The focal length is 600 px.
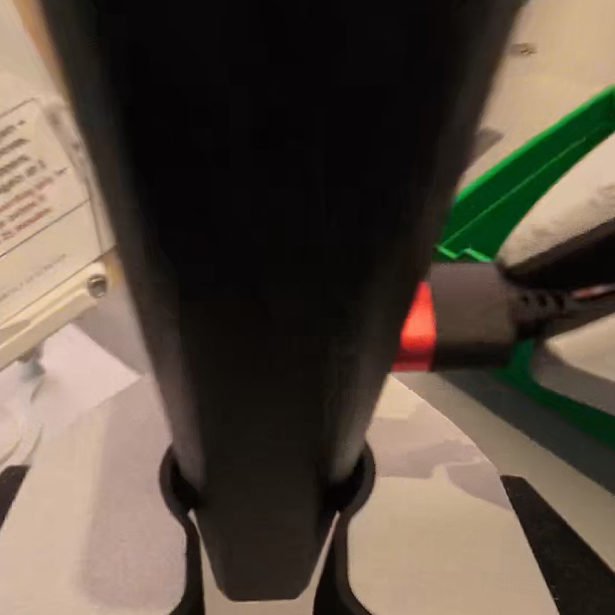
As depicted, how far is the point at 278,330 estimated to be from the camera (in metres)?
0.051

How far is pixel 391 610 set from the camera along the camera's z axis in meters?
0.067

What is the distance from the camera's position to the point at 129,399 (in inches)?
4.18

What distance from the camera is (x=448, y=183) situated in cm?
4.4

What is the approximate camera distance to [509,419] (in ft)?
1.327

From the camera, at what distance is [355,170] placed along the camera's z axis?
1.56 inches

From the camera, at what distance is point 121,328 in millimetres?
498

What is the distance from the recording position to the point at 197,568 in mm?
71
